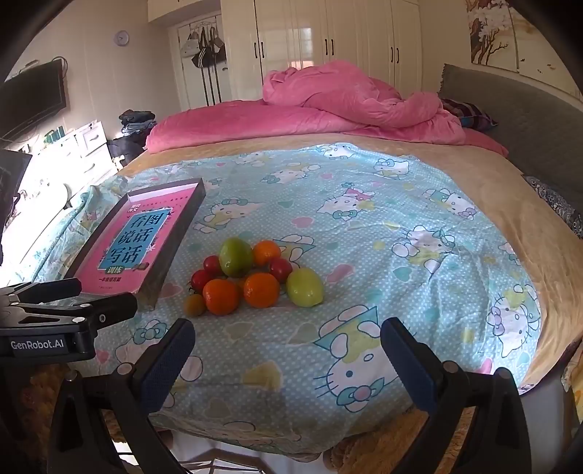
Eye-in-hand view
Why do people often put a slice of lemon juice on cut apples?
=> The acid in lemon juice slows the browning of the cut apple.
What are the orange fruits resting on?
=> The orange fruits are resting on a light blue sheet with a cartoon-cat print, spread over a bed.
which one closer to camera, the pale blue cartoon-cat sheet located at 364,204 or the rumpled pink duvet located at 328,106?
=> pale blue cartoon-cat sheet
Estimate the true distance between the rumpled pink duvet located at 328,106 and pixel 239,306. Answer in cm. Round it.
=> 78
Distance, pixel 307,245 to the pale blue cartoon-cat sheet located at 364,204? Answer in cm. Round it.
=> 15
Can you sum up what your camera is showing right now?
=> A bedroom is seen past black gripper parts, with a group of red, green and orange fruits and a pink, dark-framed box or tray lying on a cartoon-print bed sheet, and a bright pink blanket bunched up behind them.
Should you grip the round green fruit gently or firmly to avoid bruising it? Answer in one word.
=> Gently
